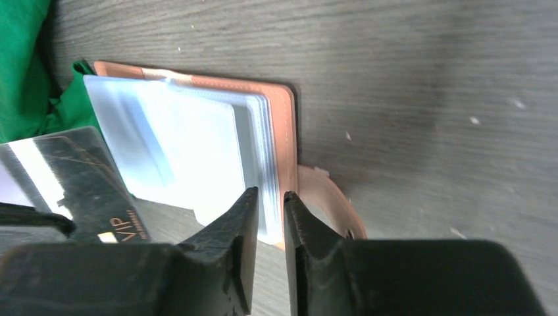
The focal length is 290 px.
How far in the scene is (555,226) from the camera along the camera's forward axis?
9.5 cm

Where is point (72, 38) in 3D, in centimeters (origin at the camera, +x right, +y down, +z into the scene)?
(-14.5, -8.8, 20.0)

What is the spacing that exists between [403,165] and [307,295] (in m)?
0.08

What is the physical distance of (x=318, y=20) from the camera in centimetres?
10.4

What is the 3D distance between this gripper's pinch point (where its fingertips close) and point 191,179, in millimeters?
60

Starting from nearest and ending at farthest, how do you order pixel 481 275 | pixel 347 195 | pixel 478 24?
pixel 481 275 < pixel 478 24 < pixel 347 195

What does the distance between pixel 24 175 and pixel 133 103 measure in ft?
0.24

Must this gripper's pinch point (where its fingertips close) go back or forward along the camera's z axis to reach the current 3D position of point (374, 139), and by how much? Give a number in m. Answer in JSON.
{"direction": "back", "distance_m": 0.034}

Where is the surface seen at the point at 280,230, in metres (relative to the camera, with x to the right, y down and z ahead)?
(0.003, 0.040, 0.166)

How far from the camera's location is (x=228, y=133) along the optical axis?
0.473ft

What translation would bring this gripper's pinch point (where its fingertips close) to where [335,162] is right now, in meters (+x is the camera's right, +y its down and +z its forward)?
(0.031, -0.018, -0.019)

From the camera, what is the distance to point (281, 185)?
0.480 feet

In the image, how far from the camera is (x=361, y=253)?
33 millimetres

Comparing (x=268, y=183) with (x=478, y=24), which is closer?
(x=478, y=24)

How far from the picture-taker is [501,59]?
8.1cm

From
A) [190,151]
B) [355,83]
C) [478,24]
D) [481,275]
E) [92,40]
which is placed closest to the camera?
[481,275]

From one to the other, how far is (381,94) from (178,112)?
0.10 m

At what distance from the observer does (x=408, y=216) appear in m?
0.12

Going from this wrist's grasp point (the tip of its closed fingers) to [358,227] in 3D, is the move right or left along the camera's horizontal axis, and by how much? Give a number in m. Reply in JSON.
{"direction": "right", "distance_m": 0.041}

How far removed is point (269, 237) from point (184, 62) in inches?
4.34

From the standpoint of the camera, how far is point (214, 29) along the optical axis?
13.0cm

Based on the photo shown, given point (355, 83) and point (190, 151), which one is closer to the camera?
point (355, 83)

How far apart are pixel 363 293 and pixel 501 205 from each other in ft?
0.33

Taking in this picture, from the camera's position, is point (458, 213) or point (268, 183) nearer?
point (458, 213)

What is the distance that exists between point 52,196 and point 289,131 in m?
0.15

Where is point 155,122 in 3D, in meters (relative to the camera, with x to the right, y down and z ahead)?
(-0.073, -0.024, 0.172)

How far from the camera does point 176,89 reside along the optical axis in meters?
0.15
